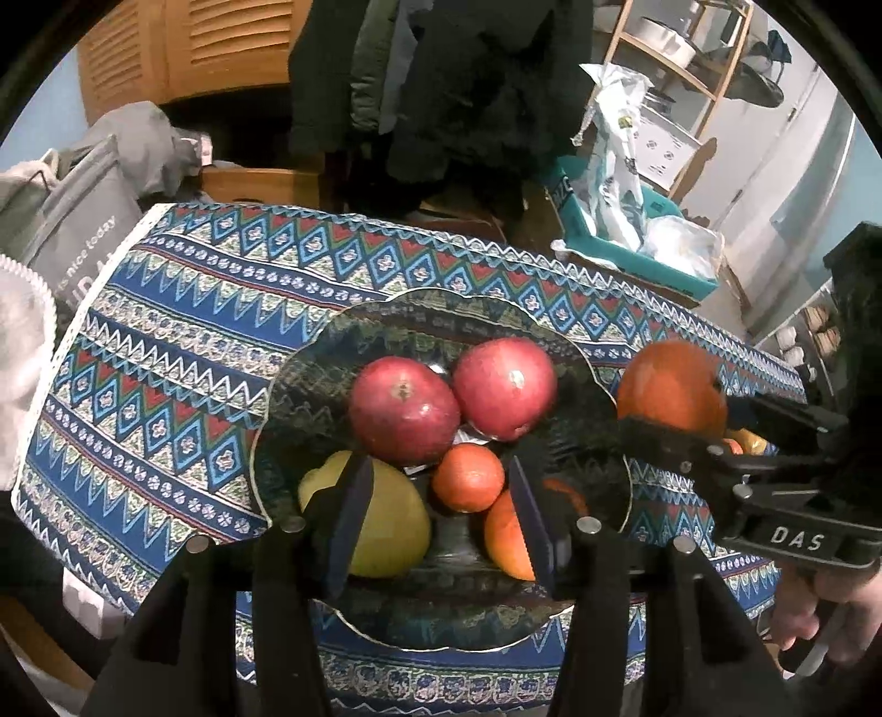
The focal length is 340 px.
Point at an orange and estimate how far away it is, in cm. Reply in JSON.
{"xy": [469, 476], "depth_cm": 19.0}
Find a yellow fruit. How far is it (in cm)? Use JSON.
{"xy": [396, 531], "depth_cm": 16.2}
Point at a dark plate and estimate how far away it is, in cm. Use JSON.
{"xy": [455, 601], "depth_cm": 18.3}
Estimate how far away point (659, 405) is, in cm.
11.9
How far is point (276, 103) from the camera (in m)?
0.503
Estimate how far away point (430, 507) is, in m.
0.217
